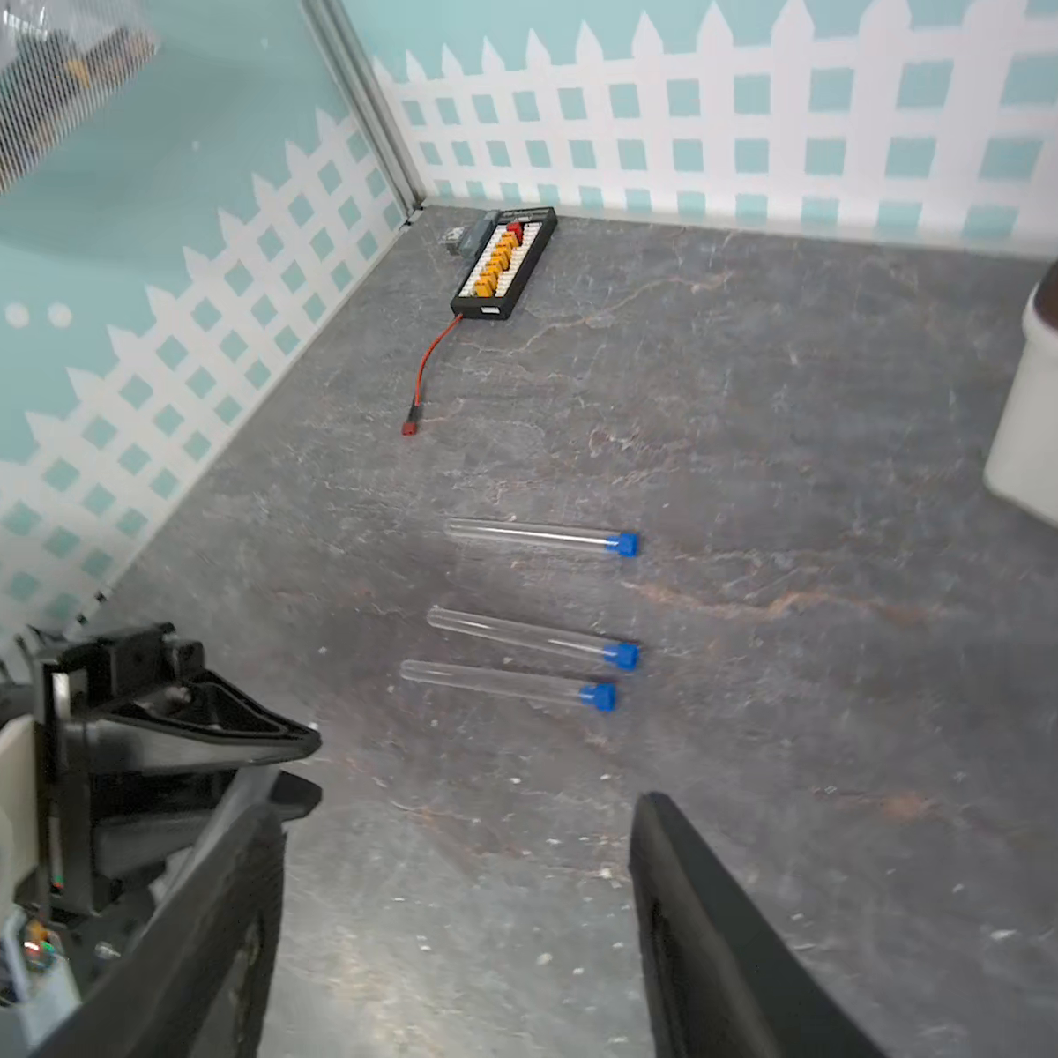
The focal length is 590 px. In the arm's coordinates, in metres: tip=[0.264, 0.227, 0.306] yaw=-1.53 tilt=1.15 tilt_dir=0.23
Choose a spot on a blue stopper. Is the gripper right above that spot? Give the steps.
Blue stopper: at (600, 692)
Going straight down, the gripper lands at: (676, 953)
Gap right in the picture ≈ -0.017 m
Gap up in the picture ≈ 0.128 m
Picture right, in the arm's axes = (cos(yaw), sin(yaw)) = (cos(-1.53), sin(-1.53)) = (0.041, -0.999)
Picture up, in the arm's axes = (-sin(yaw), cos(yaw)) = (0.999, 0.041)
Move = gap right × picture right + gap up × picture up = -0.017 × (0.041, -0.999) + 0.128 × (0.999, 0.041) = (0.127, 0.022) m
Target = tip + move = (0.264, 0.227) + (0.127, 0.022) = (0.391, 0.249) m
Distance to move = √(0.127² + 0.022²) = 0.129 m
Lined up (within 0.02 m)? 0.129 ≥ 0.02, so no
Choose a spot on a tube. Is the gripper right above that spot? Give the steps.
Tube: at (571, 644)
Going straight down, the gripper lands at: (676, 953)
Gap right in the picture ≈ -0.033 m
Gap up in the picture ≈ 0.164 m
Picture right, in the arm's axes = (cos(yaw), sin(yaw)) = (cos(-1.53), sin(-1.53)) = (0.041, -0.999)
Picture up, in the arm's axes = (-sin(yaw), cos(yaw)) = (0.999, 0.041)
Move = gap right × picture right + gap up × picture up = -0.033 × (0.041, -0.999) + 0.164 × (0.999, 0.041) = (0.162, 0.040) m
Target = tip + move = (0.264, 0.227) + (0.162, 0.040) = (0.426, 0.267) m
Distance to move = √(0.162² + 0.040²) = 0.167 m
Lined up (within 0.02 m)? 0.167 ≥ 0.02, so no
